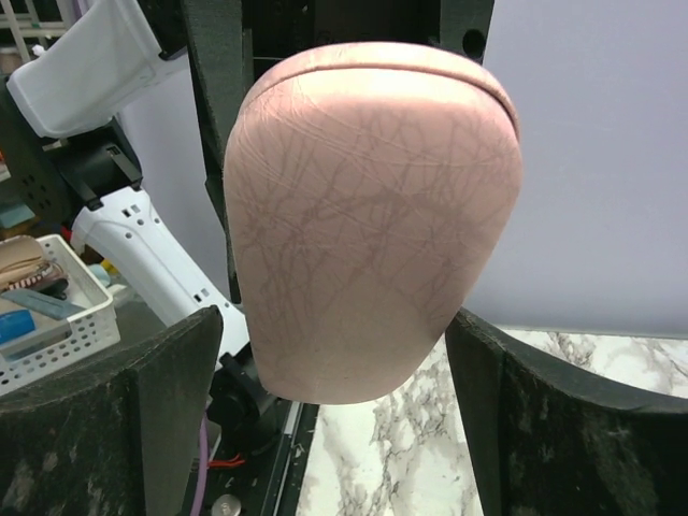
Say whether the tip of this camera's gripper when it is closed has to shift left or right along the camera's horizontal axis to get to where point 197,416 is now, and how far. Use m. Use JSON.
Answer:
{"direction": "left", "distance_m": 0.039}

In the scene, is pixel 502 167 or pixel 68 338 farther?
pixel 68 338

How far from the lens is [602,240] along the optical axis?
2.066ft

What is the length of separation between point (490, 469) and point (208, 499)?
43.4 centimetres

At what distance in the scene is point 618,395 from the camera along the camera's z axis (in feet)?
0.230

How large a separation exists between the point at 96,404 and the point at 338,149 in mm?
64

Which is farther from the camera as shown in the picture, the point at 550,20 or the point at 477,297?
the point at 477,297

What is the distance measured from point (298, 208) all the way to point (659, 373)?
68.8 cm

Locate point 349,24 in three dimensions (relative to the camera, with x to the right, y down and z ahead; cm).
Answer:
(0.1, -8.6, 15.2)

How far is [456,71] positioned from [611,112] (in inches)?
23.25

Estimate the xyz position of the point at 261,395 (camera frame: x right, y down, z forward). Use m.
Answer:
(-0.084, 0.132, 0.414)

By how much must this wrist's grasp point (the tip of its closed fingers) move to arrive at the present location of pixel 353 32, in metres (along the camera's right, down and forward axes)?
(0.008, -0.103, 0.004)

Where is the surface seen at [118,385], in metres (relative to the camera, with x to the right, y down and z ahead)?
(-0.047, 0.025, 0.085)

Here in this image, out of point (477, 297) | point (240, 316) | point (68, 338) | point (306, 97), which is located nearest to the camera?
point (306, 97)

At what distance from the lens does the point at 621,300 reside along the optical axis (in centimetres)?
67.7

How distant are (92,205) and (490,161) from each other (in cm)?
39.2

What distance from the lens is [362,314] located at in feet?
0.333

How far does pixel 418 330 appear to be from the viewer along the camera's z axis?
0.363 ft

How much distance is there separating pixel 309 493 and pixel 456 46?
0.452m

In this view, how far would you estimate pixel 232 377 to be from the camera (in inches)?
15.76

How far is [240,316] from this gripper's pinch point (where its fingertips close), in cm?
30.3

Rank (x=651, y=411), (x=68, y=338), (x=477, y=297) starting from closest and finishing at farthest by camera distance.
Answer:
1. (x=651, y=411)
2. (x=68, y=338)
3. (x=477, y=297)

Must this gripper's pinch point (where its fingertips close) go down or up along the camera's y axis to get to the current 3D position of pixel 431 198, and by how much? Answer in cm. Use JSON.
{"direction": "up", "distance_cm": 3.1}

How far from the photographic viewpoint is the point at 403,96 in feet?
0.227

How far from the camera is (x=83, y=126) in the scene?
34.0 cm

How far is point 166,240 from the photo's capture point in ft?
1.358

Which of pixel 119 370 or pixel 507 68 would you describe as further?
pixel 507 68
